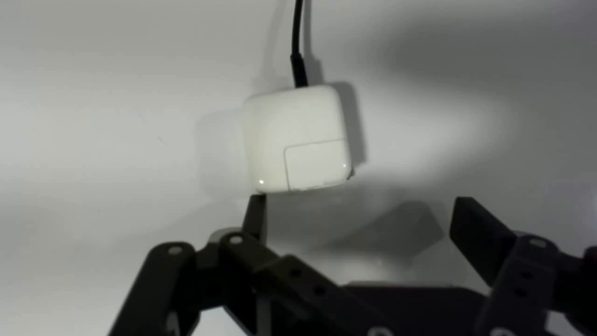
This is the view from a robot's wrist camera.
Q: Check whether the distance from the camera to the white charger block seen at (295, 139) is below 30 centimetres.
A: yes
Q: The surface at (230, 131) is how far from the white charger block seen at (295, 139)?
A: about 4.6 centimetres
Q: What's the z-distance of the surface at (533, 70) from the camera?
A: about 18.1 centimetres
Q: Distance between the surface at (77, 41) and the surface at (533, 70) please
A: about 24.4 centimetres
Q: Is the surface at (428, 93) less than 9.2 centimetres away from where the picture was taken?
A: no
